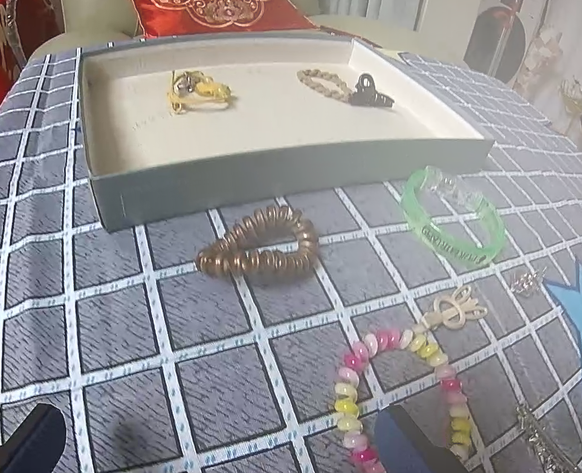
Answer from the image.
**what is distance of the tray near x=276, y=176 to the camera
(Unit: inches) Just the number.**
7.8

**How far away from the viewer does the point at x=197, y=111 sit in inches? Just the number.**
10.3

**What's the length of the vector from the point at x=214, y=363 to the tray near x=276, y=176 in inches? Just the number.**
4.1

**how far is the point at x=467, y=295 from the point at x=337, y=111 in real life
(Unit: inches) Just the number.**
7.1

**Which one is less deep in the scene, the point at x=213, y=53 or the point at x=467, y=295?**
point at x=467, y=295

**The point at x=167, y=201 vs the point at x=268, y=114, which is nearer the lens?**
point at x=167, y=201

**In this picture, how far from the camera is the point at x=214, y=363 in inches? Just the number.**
5.4

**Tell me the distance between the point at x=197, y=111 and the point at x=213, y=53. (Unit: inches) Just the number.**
4.3

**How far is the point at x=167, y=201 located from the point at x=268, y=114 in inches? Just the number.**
5.2

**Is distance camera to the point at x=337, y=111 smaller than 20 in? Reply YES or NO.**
YES

